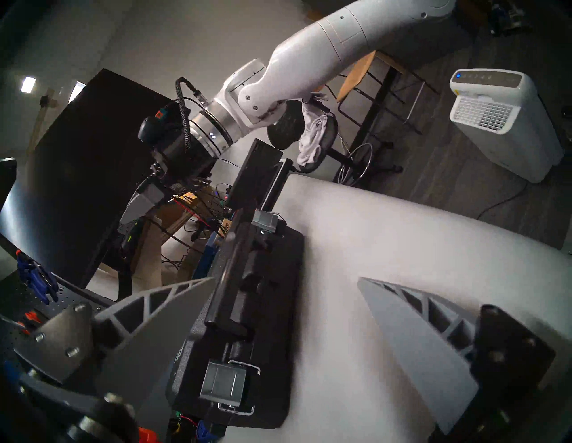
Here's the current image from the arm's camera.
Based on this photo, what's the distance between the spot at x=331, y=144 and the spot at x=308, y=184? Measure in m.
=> 1.281
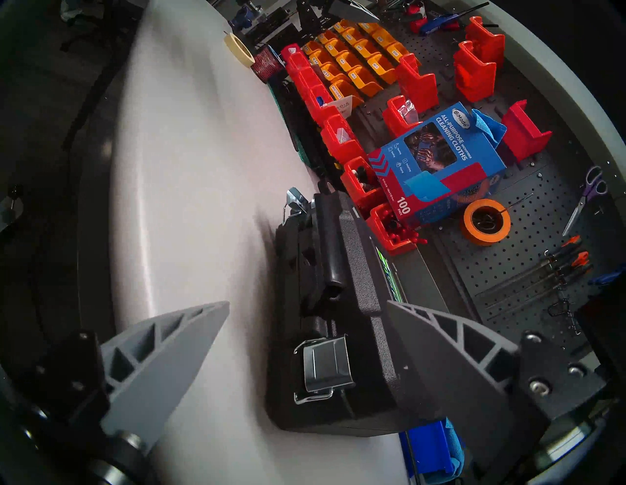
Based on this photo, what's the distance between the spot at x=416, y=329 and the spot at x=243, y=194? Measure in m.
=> 0.282
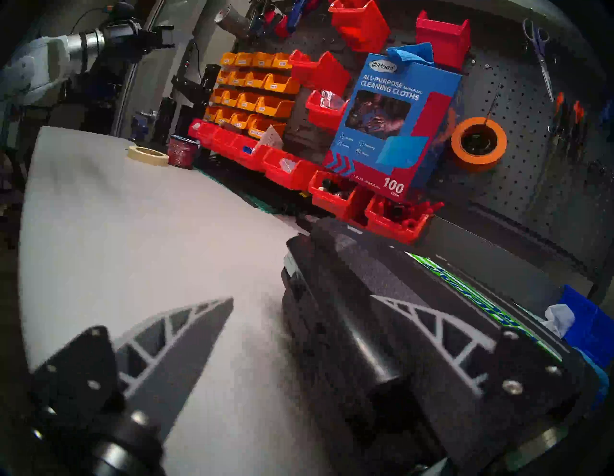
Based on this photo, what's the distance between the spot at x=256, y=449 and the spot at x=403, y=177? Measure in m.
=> 0.410
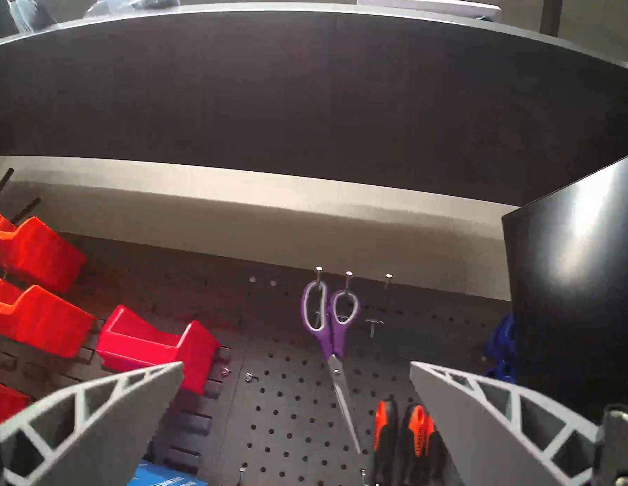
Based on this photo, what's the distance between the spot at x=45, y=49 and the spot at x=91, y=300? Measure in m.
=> 0.414
